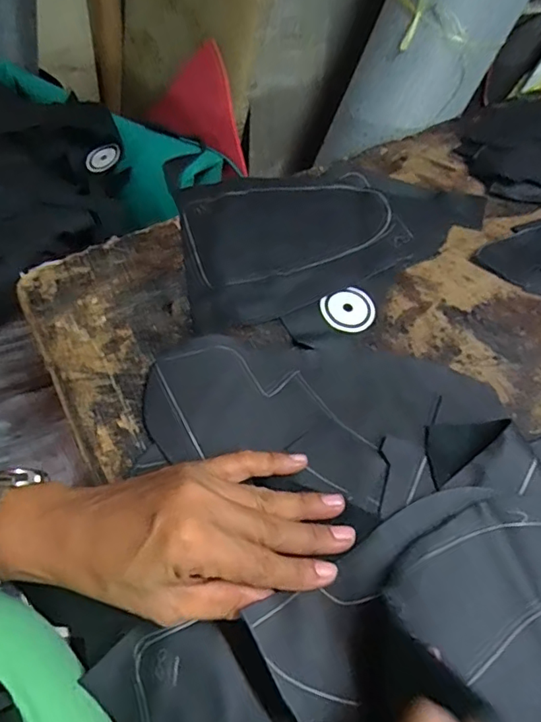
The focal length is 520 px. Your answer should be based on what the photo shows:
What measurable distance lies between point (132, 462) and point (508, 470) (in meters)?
0.226

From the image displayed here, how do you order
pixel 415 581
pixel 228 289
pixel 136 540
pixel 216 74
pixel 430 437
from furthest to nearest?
1. pixel 216 74
2. pixel 228 289
3. pixel 430 437
4. pixel 415 581
5. pixel 136 540

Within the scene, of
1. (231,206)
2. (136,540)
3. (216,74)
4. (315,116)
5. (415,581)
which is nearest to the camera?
(136,540)

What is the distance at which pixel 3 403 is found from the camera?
0.670m

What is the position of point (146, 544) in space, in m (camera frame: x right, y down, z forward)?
(-0.056, 0.083, 0.238)

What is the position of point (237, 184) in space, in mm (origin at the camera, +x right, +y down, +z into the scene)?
(-28, -146, 432)

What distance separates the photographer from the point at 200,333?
0.354 meters

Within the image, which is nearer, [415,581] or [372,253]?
[415,581]

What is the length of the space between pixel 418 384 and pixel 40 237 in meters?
0.389

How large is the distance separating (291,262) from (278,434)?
139 millimetres

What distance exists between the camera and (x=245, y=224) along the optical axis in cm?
40.9

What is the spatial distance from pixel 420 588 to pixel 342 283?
217 millimetres

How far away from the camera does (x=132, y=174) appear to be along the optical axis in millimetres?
567

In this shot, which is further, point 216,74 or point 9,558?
point 216,74

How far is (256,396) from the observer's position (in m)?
0.342

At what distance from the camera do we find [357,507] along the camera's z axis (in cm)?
30.1

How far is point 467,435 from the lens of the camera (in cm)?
33.3

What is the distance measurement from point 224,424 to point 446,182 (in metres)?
0.300

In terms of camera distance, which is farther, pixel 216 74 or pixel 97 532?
pixel 216 74

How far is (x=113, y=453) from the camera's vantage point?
1.062ft

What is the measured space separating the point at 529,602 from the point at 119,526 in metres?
0.217

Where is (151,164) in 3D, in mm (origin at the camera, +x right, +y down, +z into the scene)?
(-130, -215, 568)

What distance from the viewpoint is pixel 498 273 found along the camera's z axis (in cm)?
41.5
